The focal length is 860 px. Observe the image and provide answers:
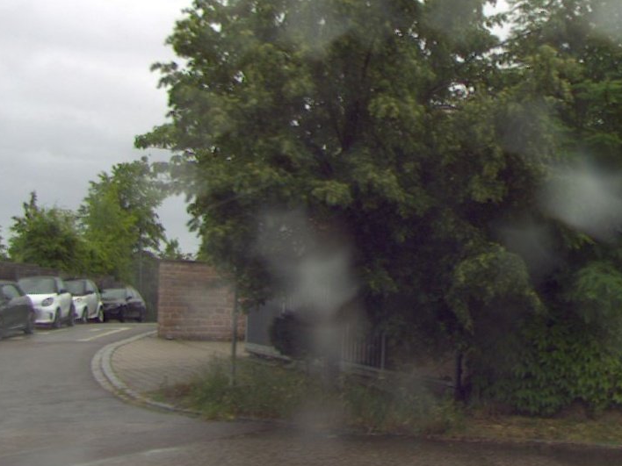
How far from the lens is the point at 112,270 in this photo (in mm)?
42737

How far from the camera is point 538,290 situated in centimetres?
1056

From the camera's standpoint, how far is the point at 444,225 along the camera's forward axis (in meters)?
9.87

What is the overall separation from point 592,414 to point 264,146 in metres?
4.97

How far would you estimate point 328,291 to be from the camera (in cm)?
1198

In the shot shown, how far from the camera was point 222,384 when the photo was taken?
11149mm

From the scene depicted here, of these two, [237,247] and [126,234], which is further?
[126,234]

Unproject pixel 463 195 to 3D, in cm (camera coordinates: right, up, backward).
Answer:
(183, 43, -1037)

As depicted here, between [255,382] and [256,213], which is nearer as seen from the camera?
[256,213]

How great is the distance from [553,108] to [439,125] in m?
1.75

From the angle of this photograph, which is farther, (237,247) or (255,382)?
(255,382)

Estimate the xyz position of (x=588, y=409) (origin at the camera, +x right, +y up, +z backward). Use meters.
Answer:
(3.35, -2.04, -10.23)

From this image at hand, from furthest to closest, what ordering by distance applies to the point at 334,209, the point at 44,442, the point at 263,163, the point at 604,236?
the point at 334,209 → the point at 604,236 → the point at 263,163 → the point at 44,442

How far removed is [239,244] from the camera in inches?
393

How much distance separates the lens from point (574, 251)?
1062cm

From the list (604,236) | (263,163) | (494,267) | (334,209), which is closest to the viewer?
(263,163)

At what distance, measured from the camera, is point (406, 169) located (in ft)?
33.5

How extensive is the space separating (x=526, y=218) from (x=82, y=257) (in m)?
28.3

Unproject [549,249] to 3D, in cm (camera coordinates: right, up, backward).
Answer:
(289, -20, -1040)

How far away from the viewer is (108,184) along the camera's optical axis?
42307 millimetres

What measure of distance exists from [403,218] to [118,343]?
9.41 m

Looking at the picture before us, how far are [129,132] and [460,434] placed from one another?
23174 mm

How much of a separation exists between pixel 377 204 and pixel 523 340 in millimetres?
2427
